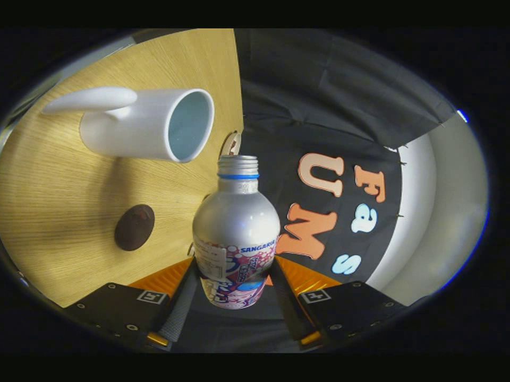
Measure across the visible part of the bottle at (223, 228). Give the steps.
Actual span: about 6.1 cm
Endpoints: (192, 221), (276, 240)
Span in pixels = sqrt((276 - 192)^2 + (240 - 221)^2) = 86 px
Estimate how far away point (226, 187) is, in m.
0.114
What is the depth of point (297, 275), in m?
0.103
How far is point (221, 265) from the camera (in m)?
0.111
